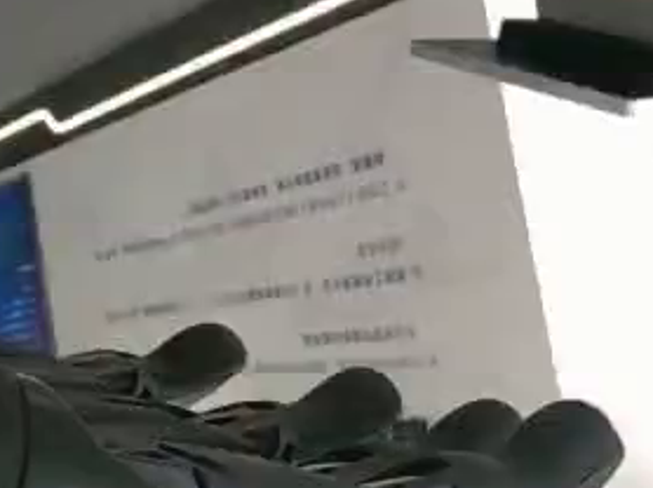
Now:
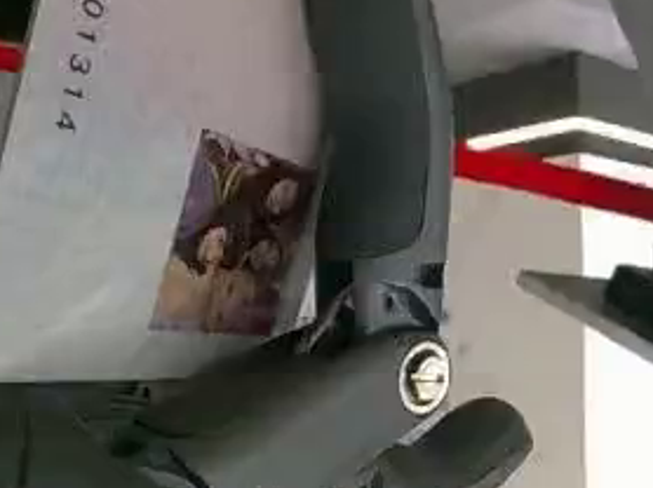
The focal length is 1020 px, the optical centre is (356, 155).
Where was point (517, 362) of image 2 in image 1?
[454, 183]
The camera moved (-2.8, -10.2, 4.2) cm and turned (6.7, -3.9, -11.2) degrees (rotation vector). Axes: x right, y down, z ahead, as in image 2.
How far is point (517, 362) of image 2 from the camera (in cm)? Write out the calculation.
Same point in image 1: (454, 183)
Lens distortion: small
With the camera's turn undone = (454, 183) rotated by (-6.7, 3.9, 11.2) degrees = (507, 329)
Disparity in y = 329 − 362 = -33 px
Pixels from centre = 329 − 155 = 174 px
Depth = (focal length × move down − pixels from centre × move ahead) / disparity = (1020 × (-10.2) − 174 × 4.2) / (-33) = (-10404 − 730.8) / (-33) = -11134.8 / (-33) = 337.4 cm
